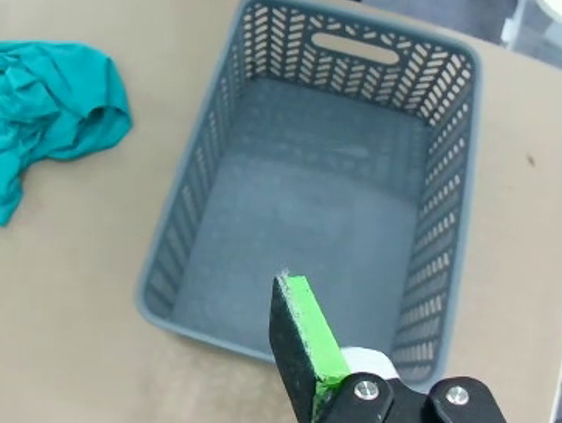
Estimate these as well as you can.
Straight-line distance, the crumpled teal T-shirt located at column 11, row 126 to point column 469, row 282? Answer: Looks like 472 millimetres.
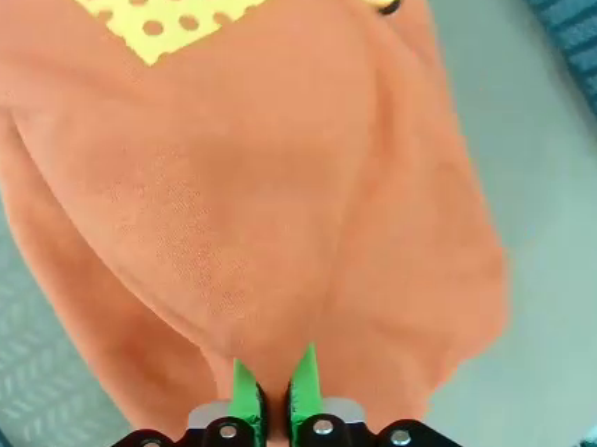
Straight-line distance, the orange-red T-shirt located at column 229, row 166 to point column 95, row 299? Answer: Looks like 87 millimetres.
